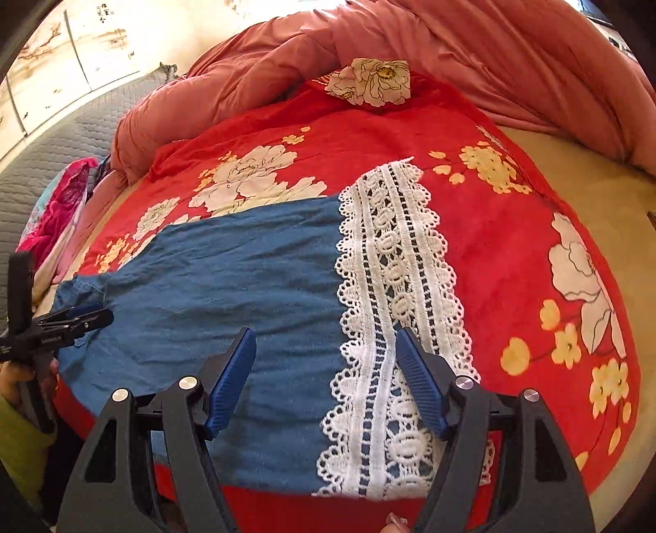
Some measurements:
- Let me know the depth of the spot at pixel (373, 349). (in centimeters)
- 11.3 centimeters
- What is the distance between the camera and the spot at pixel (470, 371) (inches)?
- 3.5 inches
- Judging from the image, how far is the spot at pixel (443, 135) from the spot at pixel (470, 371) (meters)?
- 0.267 meters
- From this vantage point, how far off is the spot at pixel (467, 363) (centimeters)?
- 9.0 centimeters
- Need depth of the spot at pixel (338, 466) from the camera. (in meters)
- 0.080 meters
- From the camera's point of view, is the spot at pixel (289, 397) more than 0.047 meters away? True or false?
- True
